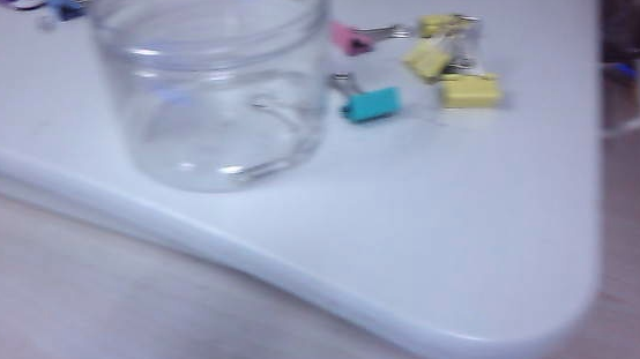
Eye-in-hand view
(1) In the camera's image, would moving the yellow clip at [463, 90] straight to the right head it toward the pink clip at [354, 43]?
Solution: no
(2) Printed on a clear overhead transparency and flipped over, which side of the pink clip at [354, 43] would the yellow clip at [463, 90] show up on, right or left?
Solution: left
